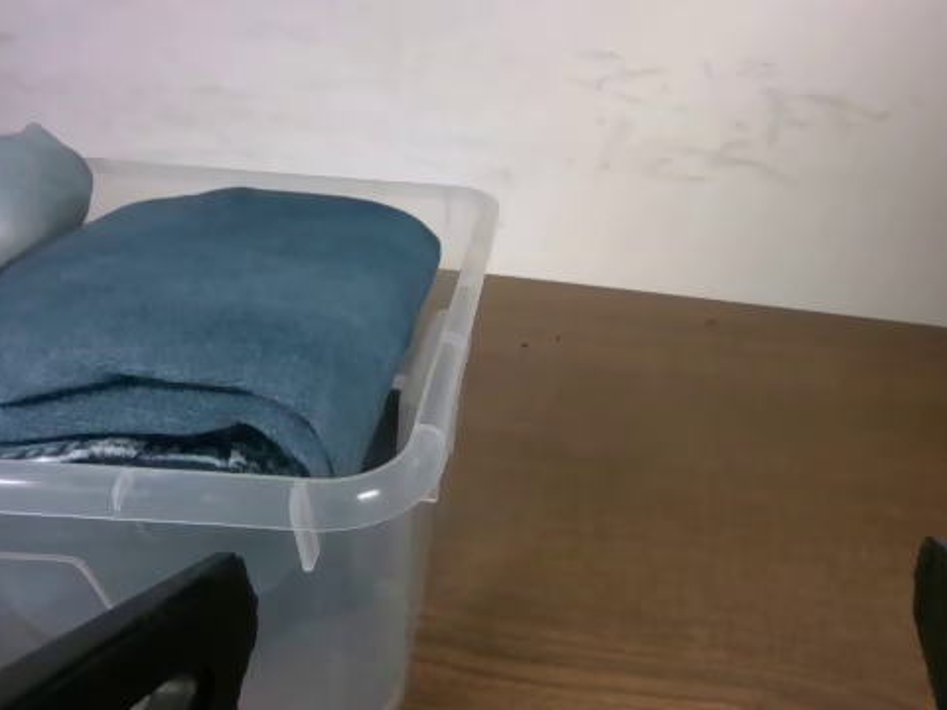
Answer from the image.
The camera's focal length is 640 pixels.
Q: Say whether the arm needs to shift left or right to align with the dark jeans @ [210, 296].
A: left
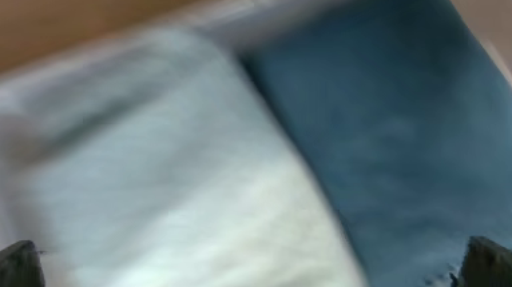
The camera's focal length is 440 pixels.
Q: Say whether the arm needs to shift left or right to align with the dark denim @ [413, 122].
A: right
